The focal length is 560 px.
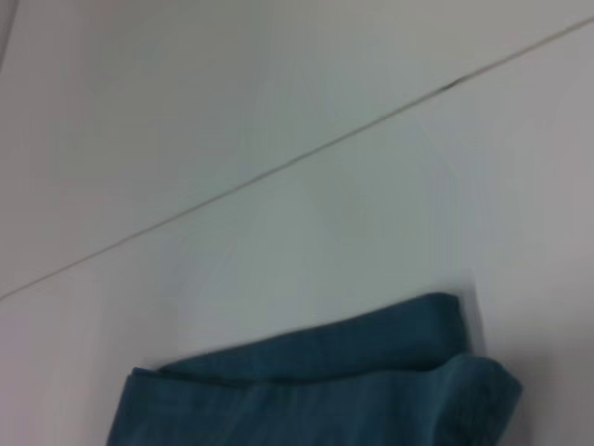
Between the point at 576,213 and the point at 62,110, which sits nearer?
the point at 576,213

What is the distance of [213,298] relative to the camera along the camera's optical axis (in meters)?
0.372

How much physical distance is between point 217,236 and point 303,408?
0.499 feet

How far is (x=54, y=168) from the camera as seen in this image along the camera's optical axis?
2.040 feet

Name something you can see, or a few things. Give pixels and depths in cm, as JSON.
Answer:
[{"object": "blue shirt", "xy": [316, 391], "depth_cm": 27.9}]

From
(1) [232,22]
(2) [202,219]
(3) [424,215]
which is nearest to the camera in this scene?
(3) [424,215]

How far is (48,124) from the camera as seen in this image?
0.680 meters

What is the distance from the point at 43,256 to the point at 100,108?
165 millimetres

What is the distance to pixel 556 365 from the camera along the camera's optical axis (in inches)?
8.82

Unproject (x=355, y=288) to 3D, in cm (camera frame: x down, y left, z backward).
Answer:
(3.4, -2.8, -30.1)

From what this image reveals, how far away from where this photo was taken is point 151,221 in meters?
0.456

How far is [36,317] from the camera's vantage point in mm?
524

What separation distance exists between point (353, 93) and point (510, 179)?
0.421ft

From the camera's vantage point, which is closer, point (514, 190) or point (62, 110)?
point (514, 190)

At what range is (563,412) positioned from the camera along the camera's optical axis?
0.711 ft

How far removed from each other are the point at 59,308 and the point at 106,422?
5.70 inches

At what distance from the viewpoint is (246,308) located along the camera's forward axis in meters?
0.349

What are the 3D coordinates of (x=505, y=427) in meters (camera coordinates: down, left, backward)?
(0.079, -0.079, -0.222)
